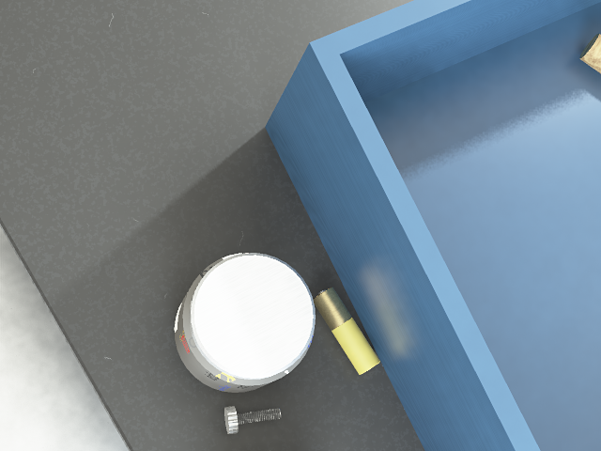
The camera is separated from the battery at column 346, row 330 by 77.7 centimeters.
The distance of the battery at column 346, row 330 from the jar at column 244, row 322 is about 11.5 centimeters.
In camera coordinates, the bolt at column 247, row 417 has a depth of 75.5 centimeters.
Between the spot at pixel column 332, row 328 and the bolt at column 247, row 417, the distance is 9.0 centimeters.
Along the camera's viewing axis, the spot at pixel column 41, row 295 is 76.0 centimeters out.
